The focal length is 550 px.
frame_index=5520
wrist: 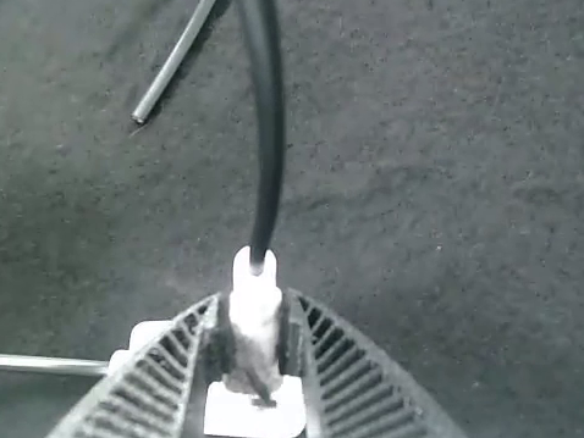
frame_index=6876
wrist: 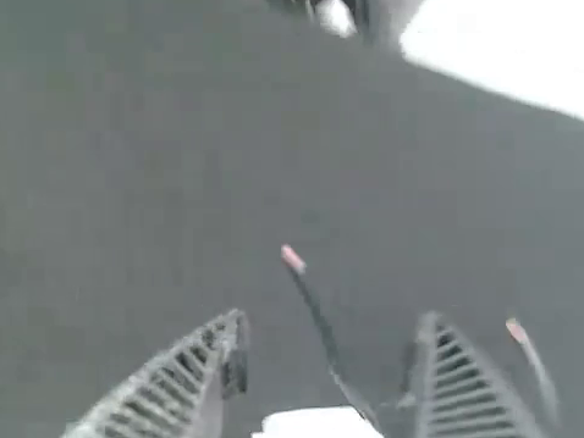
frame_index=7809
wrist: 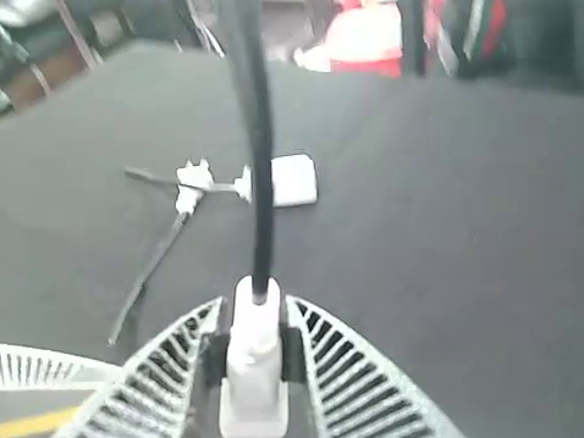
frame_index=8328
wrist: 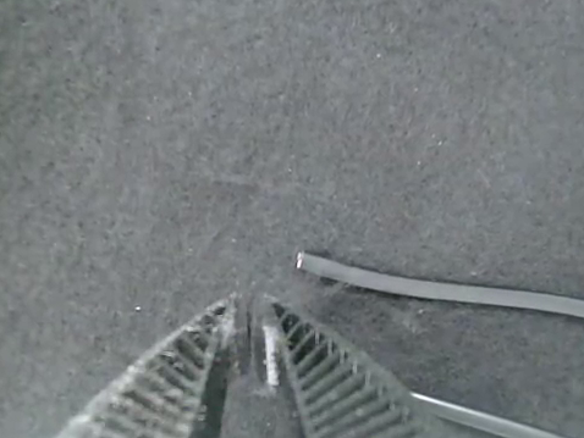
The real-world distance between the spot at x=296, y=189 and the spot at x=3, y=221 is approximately 7.8 centimeters.
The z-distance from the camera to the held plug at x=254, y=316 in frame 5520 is 12.5 centimeters.
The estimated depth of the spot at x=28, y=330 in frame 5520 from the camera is 17.2 centimeters.
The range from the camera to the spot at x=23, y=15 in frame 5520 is 20.4 centimeters.
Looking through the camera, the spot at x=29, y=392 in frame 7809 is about 19.1 centimeters away.
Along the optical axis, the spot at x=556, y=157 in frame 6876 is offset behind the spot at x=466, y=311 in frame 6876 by 8.7 centimeters.
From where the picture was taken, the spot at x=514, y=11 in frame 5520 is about 17.8 centimeters away.
